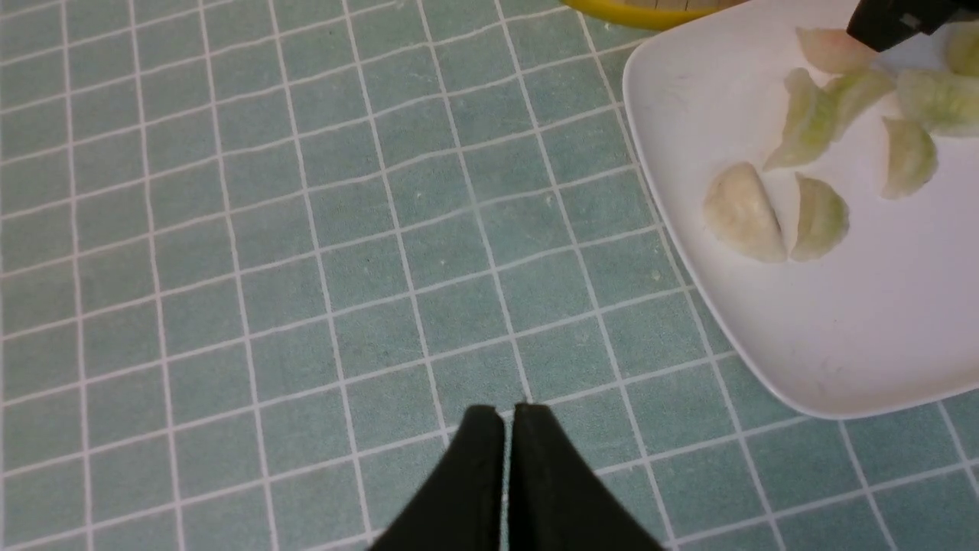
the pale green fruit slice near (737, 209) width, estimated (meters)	0.032
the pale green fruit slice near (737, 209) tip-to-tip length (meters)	0.049
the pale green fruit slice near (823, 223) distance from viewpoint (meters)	0.356
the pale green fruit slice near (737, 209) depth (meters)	0.354
